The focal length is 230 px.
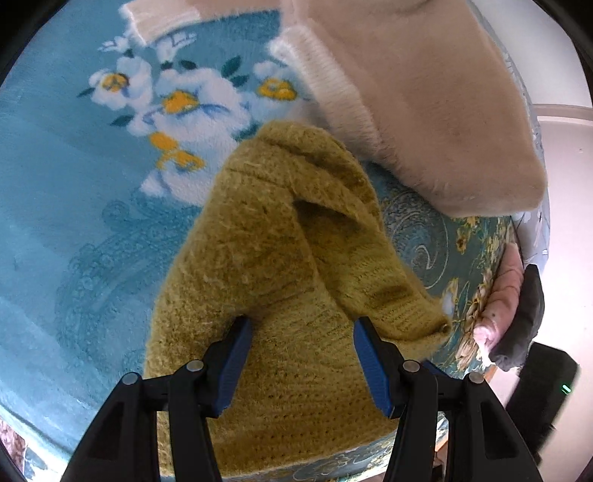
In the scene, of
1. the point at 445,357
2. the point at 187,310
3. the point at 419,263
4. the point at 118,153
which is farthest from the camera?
the point at 445,357

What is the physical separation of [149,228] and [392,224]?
0.695 feet

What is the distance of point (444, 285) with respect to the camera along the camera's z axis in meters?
0.272

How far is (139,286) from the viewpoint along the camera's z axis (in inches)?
5.71

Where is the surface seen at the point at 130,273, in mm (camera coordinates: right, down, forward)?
(-126, 23, 142)

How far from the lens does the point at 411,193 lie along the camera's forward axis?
221mm

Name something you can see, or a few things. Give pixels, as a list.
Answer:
- folded beige fluffy sweater [417,107]
- mustard yellow knit sweater [281,265]
- teal flowered blanket [70,205]

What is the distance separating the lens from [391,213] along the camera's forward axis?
0.692 ft

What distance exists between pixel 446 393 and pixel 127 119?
246 mm

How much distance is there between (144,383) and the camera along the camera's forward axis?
0.203 feet

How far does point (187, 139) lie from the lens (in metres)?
0.148

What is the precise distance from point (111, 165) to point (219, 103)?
9.7cm

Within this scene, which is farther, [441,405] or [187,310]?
[187,310]

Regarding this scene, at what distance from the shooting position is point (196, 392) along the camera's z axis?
6.0 centimetres

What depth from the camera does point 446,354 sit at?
0.309 metres

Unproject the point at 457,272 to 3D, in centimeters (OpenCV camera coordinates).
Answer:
(24.2, 4.4, 28.6)

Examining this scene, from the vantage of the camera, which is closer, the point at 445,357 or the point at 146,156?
the point at 146,156

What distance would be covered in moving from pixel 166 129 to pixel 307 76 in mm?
118
